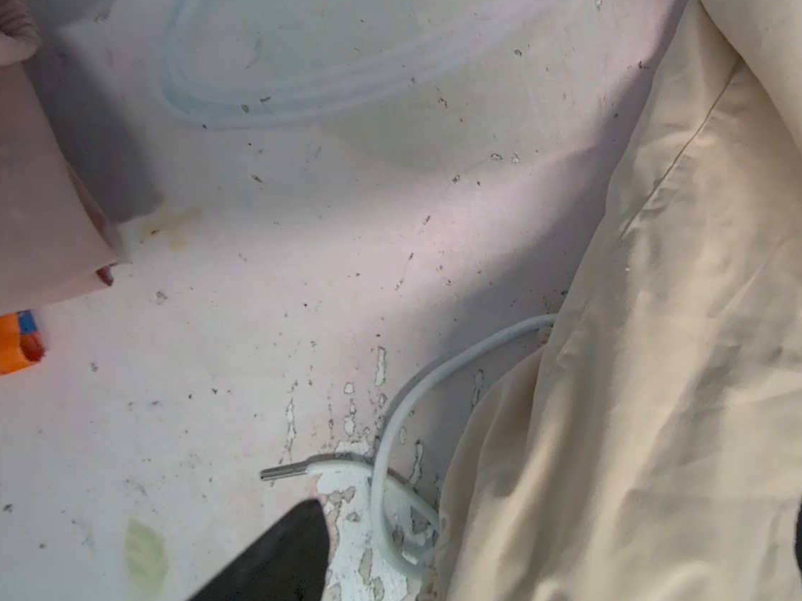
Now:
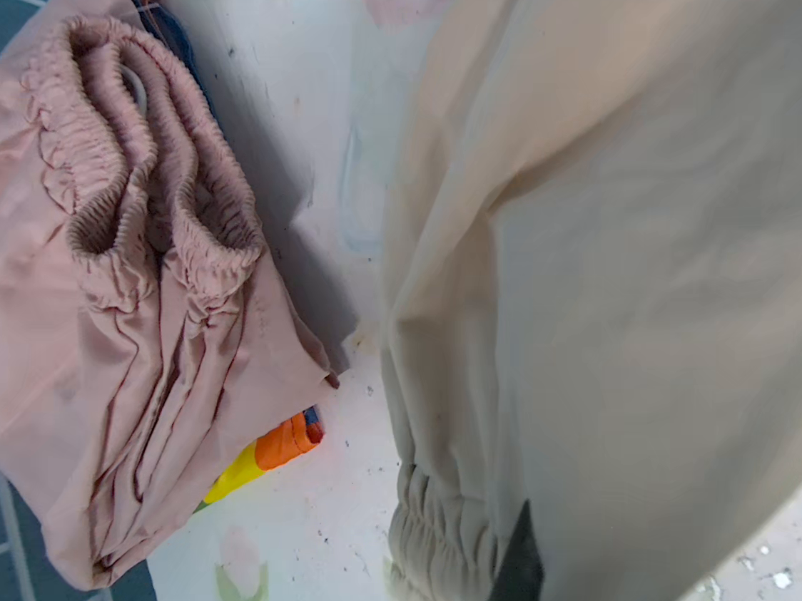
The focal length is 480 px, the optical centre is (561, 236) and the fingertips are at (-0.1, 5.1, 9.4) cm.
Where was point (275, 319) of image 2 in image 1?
[28, 160]
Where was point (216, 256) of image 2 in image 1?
out of view
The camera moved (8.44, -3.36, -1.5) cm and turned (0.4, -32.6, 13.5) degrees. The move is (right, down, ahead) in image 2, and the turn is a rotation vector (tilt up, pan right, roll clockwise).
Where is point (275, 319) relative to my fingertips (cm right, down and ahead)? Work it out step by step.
Match in image 1: (28, 160)
Lens distortion: small
With the camera's turn undone = (28, 160) rotated by (-0.4, 32.6, -13.5) degrees = (426, 248)
Shift in x = 426 - 275 = 151 px
Pixels from centre = 426 - 561 = -135 px
Depth = (focal length * move right - pixels from centre * move ahead) / shift = (480 * 8.44 - (-135) * (-1.5)) / 151 = (4051.2 - 202.5) / 151 = 3848.7 / 151 = 25.5 cm
Right of the camera ~ -15.2 cm
Down from the camera ~ 4.0 cm
Offset = (right, down, depth) - fingertips = (-15.2, 4.0, 25.5) - (-0.1, 5.1, 9.4) = (-15.1, -1.1, 16.1) cm
Between the fingers? no
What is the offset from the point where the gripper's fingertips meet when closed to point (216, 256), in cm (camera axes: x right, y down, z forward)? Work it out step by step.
Match in image 1: out of view, so can't triangulate
Estimated depth ~ 23.3 cm
Right of the camera ~ -16.7 cm
Down from the camera ~ 0.8 cm
Offset = (right, down, depth) - fingertips = (-16.7, 0.8, 23.3) - (-0.1, 5.1, 9.4) = (-16.6, -4.3, 13.9) cm
Between the fingers? no
